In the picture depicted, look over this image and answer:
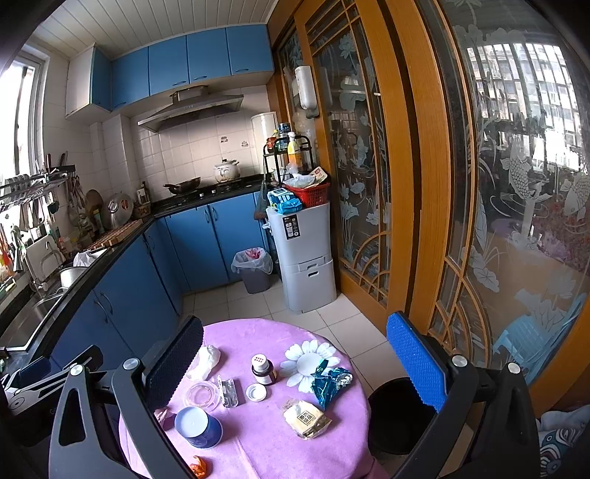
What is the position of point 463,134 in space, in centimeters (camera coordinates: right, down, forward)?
(47.8, -32.8, 44.7)

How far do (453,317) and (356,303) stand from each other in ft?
2.63

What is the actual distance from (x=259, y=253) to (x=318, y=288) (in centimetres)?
62.1

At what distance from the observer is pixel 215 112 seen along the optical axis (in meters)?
1.82

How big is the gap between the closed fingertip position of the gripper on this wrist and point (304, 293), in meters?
1.35

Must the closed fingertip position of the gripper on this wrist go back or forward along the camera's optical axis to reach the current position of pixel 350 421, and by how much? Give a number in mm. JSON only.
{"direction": "forward", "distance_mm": 179}

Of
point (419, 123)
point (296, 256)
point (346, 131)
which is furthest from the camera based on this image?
point (296, 256)

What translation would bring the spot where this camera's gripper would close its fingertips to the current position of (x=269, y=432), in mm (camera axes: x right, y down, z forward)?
(-47, 290, 179)

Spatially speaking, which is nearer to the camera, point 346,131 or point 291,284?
point 346,131

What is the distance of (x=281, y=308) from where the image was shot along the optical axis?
1589 mm

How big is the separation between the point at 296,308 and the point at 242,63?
2.05 metres

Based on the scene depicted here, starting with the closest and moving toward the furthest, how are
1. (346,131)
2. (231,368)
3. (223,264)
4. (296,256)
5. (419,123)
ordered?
(231,368) < (419,123) < (346,131) < (296,256) < (223,264)

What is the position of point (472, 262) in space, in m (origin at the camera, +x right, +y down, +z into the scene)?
(0.555, 0.039, 0.552)

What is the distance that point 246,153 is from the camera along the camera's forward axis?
210.2cm

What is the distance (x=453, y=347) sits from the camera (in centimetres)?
66.2

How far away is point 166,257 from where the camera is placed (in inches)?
63.28

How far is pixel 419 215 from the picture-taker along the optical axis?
75.3cm

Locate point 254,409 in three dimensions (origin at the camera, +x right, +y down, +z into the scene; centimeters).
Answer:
(-7.9, 30.8, 35.7)

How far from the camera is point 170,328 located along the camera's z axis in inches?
51.18

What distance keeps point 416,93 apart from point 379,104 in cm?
21.9

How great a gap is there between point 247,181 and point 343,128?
3.873 feet

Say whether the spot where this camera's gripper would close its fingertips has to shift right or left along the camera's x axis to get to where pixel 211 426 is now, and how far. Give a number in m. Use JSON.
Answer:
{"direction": "left", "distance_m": 0.148}

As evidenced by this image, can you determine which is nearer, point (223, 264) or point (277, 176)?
point (277, 176)

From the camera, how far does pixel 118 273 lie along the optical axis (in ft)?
2.74

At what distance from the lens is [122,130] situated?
1.39m

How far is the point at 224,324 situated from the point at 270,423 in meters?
0.34
